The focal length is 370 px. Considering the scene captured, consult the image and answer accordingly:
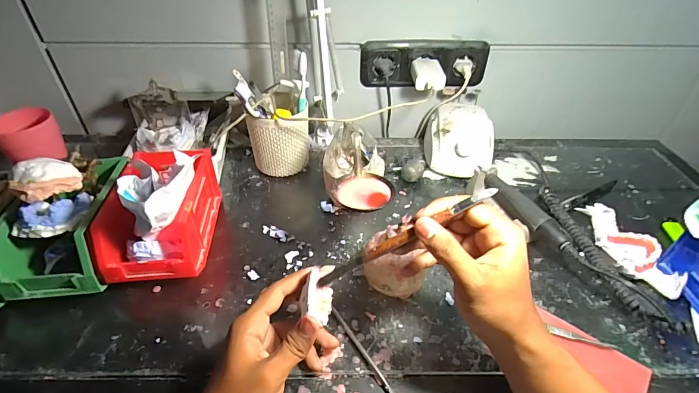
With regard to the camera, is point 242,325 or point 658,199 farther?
point 658,199

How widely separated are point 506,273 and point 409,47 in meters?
0.453

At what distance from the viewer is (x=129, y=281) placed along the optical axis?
0.424m

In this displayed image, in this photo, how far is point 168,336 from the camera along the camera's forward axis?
15.57 inches

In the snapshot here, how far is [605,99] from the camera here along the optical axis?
742 millimetres

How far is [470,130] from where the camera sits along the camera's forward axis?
59.3cm

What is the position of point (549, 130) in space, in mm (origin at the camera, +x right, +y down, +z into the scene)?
(434, -144, 810)

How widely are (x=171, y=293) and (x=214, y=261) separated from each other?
60mm

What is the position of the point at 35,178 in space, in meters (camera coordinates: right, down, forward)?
(-0.327, -0.019, 0.388)

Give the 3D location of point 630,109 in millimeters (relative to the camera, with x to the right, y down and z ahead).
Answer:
(555, -171, 736)

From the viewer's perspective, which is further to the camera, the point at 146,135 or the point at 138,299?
the point at 146,135

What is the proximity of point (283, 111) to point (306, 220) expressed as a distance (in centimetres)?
16.0

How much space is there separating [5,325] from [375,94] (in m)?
0.599

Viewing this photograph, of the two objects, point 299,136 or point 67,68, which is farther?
point 67,68

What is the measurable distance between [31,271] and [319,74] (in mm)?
443

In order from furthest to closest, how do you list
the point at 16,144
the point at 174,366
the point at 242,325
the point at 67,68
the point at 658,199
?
the point at 67,68
the point at 658,199
the point at 16,144
the point at 174,366
the point at 242,325

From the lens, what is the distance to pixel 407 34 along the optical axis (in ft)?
2.033

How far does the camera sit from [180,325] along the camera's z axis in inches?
15.94

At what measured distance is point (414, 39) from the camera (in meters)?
0.621

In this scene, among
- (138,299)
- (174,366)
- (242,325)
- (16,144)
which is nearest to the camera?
(242,325)

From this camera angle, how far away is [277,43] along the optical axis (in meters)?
0.559

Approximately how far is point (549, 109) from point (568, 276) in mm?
461

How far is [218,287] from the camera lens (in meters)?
0.445
